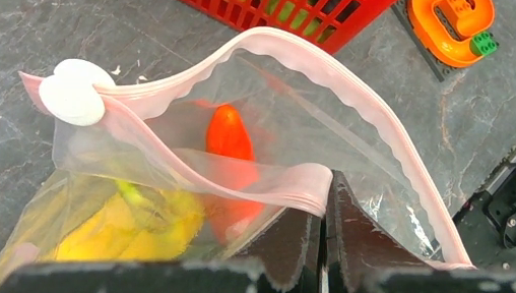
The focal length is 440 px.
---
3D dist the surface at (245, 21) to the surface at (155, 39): 9.6 centimeters
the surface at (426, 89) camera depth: 53.9 centimeters
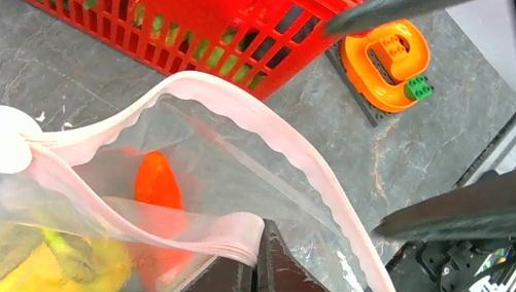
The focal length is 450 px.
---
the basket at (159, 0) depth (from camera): 37.6 centimeters
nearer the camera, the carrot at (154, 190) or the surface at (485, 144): The carrot at (154, 190)
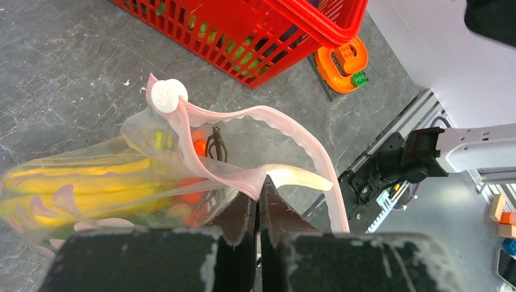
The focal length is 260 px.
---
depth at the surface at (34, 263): 31.8 centimeters
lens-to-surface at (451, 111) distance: 71.0 centimeters
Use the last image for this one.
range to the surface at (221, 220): 8.4 centimeters
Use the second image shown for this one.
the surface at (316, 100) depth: 56.1 centimeters
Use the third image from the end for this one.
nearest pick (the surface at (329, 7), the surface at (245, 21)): The surface at (329, 7)
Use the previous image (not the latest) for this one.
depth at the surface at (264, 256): 11.0 centimeters
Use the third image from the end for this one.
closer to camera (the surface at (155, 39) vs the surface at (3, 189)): The surface at (3, 189)
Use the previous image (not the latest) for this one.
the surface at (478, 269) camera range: 53.7 centimeters
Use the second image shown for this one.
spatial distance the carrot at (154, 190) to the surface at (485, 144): 56.8 centimeters
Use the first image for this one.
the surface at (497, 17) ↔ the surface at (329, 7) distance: 38.0 centimeters
